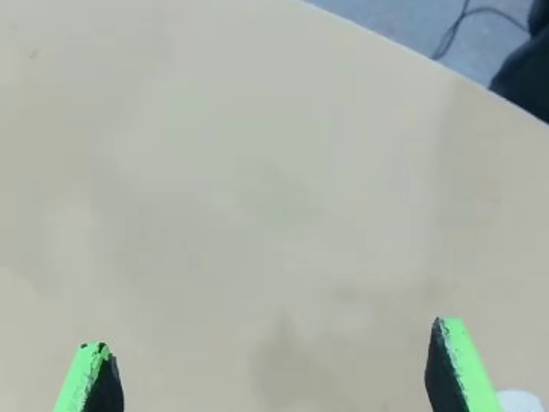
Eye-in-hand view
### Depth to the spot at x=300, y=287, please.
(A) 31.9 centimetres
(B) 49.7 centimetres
(B) 49.7 centimetres

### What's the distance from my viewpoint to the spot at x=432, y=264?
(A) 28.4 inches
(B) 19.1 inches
(B) 19.1 inches

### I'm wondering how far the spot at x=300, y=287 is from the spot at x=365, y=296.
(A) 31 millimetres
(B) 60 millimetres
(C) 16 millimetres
(B) 60 millimetres

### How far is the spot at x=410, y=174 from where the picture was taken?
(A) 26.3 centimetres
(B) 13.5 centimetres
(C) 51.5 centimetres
(C) 51.5 centimetres

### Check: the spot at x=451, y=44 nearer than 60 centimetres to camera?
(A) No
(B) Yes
(A) No

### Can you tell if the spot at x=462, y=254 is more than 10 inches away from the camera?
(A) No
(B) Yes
(B) Yes

